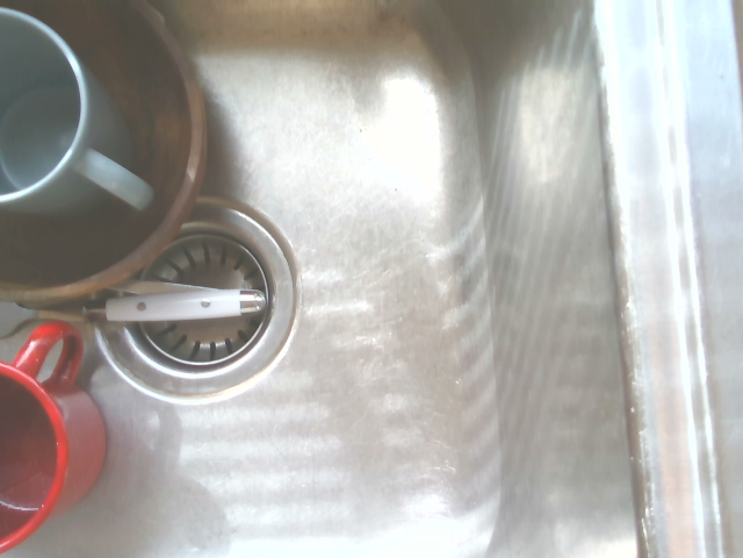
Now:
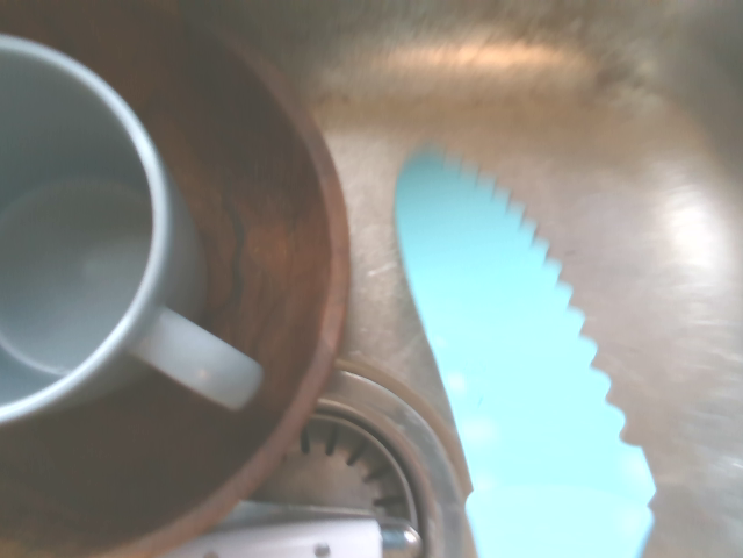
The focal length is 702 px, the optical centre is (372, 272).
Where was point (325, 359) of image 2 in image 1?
[189, 184]
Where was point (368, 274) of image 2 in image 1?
[239, 147]
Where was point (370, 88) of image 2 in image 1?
[234, 25]
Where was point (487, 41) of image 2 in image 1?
out of view
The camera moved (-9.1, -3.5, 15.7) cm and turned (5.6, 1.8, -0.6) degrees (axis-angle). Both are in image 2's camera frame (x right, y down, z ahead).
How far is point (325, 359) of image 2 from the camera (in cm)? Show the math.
In image 1: (189, 184)
Lens distortion: small
Corrected for the turn = (189, 184) rotated by (-5.6, -1.8, 0.6) degrees = (167, 251)
Disparity in x = 167 - 325 = -158 px
Pixels from centre = 167 - 372 = -205 px
Depth = (focal length * move right - pixels from centre * move ahead) / disparity = (702 * (-9.1) - (-205) * 15.7) / (-158) = (-6388.2 - (-3218.5)) / (-158) = -3169.7 / (-158) = 20.1 cm
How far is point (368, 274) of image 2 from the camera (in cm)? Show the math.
In image 1: (239, 147)
Lens distortion: small
Corrected for the turn = (239, 147) rotated by (-5.6, -1.8, 0.6) degrees = (219, 215)
Disparity in x = 219 - 368 = -149 px
Pixels from centre = 219 - 372 = -153 px
Depth = (focal length * move right - pixels from centre * move ahead) / disparity = (702 * (-9.1) - (-153) * 15.7) / (-149) = (-6388.2 - (-2402.1)) / (-149) = -3986.1 / (-149) = 26.8 cm
